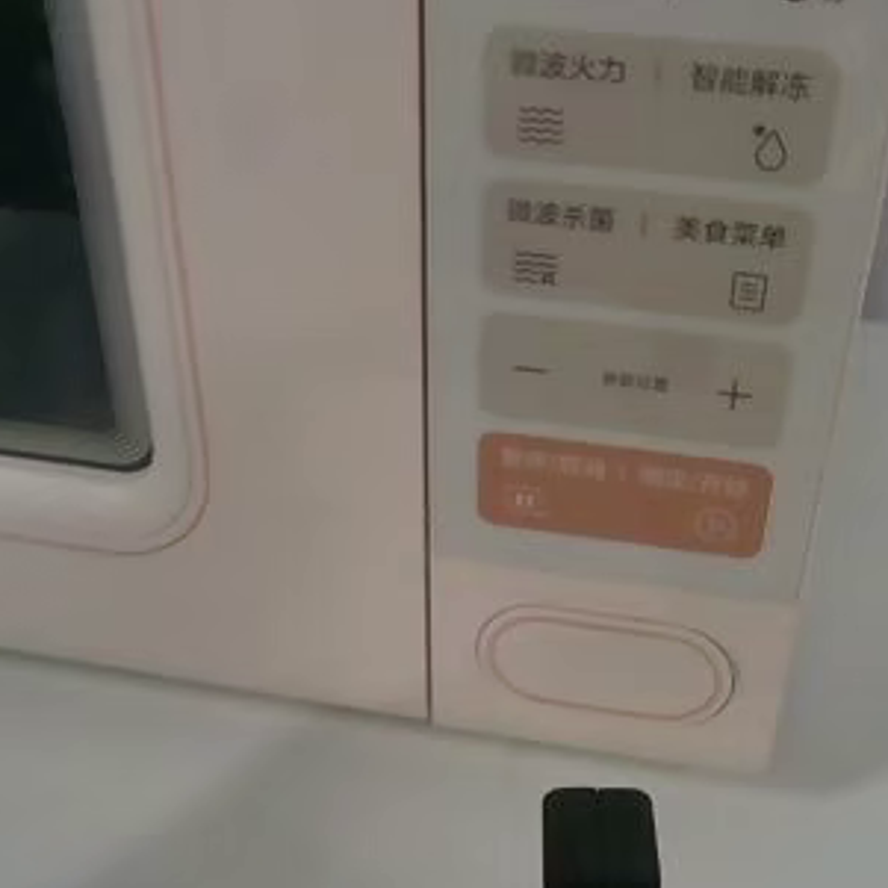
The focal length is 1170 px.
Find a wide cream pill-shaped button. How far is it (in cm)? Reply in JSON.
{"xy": [609, 659], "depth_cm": 25.7}
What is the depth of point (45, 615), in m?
0.286
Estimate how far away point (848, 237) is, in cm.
20.0
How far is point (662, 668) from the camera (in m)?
0.256
